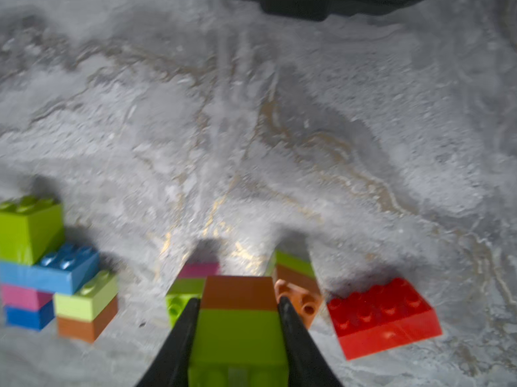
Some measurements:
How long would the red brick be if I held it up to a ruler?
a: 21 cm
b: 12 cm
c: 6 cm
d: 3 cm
c
